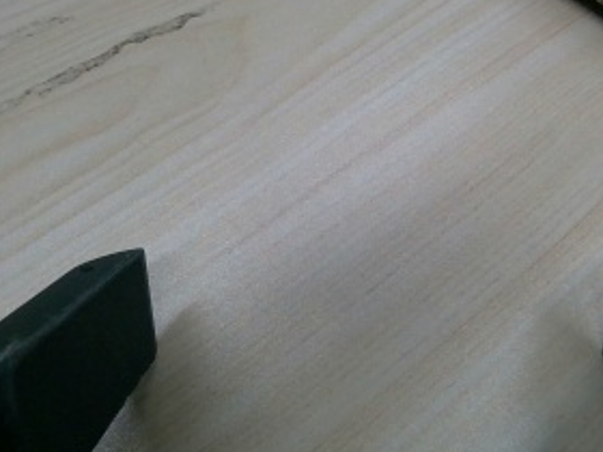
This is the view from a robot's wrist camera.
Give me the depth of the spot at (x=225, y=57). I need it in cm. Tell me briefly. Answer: From the lens, the spot at (x=225, y=57) is about 13.8 centimeters away.
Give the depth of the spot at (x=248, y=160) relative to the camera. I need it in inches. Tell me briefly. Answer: The spot at (x=248, y=160) sits 4.8 inches from the camera.
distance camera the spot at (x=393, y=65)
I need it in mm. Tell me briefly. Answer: The spot at (x=393, y=65) has a depth from the camera of 132 millimeters.
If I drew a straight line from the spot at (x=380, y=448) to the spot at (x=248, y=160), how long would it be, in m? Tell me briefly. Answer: Going straight from the spot at (x=380, y=448) to the spot at (x=248, y=160) covers 0.074 meters.
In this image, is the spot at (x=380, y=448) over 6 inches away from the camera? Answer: No.
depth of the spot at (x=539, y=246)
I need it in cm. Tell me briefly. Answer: The range from the camera to the spot at (x=539, y=246) is 10.4 centimeters.
